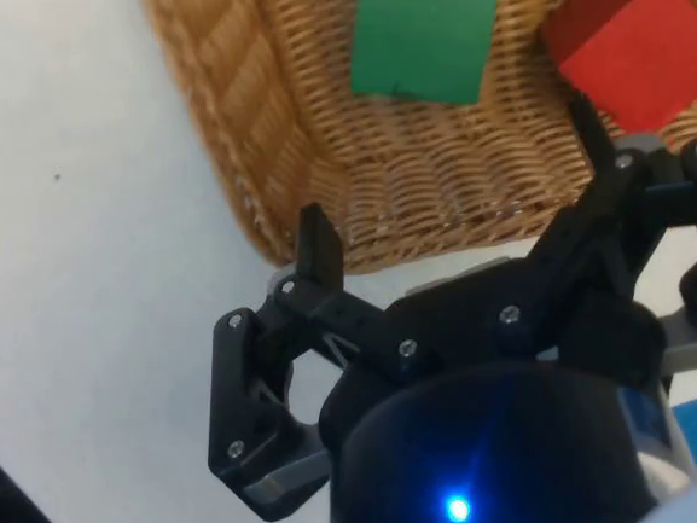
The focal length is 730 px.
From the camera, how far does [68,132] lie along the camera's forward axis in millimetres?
370

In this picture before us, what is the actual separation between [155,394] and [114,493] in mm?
108

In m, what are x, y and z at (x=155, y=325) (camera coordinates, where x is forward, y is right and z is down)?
(0.439, -0.116, 0.038)

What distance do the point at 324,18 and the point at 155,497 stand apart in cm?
36.7

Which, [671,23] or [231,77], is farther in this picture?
[231,77]

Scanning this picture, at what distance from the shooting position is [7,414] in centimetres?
48.6

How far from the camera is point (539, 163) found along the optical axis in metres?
0.332

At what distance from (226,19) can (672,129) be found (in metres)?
0.198

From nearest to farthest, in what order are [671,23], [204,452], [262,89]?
[671,23] → [262,89] → [204,452]

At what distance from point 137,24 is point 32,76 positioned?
0.198 feet

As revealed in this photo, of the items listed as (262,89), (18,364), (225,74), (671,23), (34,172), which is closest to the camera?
(671,23)

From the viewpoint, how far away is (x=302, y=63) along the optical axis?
334mm

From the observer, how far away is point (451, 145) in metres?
0.350

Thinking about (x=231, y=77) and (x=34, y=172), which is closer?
(x=231, y=77)

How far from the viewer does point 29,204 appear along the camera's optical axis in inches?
15.55

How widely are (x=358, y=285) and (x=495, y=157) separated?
0.382ft

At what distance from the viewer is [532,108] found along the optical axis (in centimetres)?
34.3

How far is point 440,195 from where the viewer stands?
0.338 m

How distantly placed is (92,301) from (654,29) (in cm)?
32.5

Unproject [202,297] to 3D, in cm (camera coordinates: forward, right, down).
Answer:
(42.6, -8.5, 2.1)

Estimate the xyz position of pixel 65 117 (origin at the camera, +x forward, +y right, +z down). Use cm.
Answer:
(36.6, -14.0, -7.1)

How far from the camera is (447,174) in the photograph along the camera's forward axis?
344mm

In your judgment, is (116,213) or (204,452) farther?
(204,452)
